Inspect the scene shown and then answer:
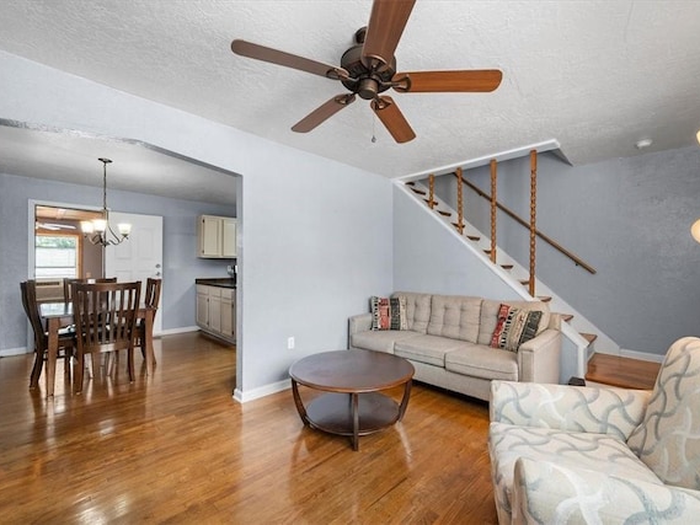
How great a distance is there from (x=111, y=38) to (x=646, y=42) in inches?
113

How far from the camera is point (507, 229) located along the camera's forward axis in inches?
178

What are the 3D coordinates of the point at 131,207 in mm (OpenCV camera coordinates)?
(-3562, -903, 5428)

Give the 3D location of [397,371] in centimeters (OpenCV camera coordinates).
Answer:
(36, 80, 235)

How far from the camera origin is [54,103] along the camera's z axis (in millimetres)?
2093

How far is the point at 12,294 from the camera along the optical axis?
14.8 ft

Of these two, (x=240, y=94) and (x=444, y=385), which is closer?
(x=240, y=94)

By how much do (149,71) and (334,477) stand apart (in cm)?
271

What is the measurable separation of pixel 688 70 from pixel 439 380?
9.23ft

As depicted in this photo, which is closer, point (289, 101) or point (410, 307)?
point (289, 101)

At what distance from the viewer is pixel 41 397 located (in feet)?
9.82

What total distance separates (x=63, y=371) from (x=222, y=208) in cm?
372

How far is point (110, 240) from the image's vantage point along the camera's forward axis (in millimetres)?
5284

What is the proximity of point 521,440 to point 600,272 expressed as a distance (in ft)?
11.1

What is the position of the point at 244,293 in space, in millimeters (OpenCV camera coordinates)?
(-961, 283, 3002)

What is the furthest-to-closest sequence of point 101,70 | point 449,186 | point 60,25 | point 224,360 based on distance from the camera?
point 449,186, point 224,360, point 101,70, point 60,25

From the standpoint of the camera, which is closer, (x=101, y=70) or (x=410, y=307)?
(x=101, y=70)

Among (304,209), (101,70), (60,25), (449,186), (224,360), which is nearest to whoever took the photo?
(60,25)

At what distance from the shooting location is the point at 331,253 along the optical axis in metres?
3.75

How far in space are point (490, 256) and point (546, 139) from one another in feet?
4.40

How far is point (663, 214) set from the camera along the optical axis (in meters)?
3.35

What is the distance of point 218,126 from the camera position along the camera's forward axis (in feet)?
9.37

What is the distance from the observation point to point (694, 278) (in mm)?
3196
